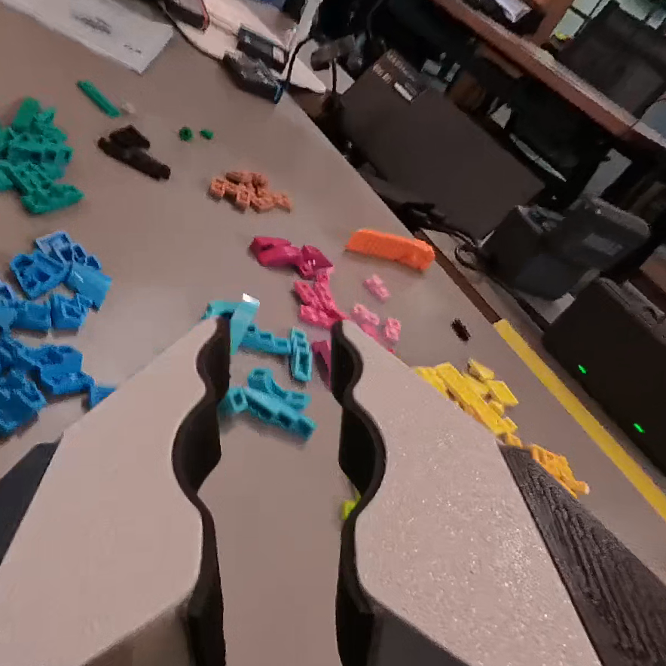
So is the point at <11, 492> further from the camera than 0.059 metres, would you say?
yes
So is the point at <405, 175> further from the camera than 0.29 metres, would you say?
yes
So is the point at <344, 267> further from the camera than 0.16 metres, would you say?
yes
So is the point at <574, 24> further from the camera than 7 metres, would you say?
no
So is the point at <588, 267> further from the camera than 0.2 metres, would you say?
yes
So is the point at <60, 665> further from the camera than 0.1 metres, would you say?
no
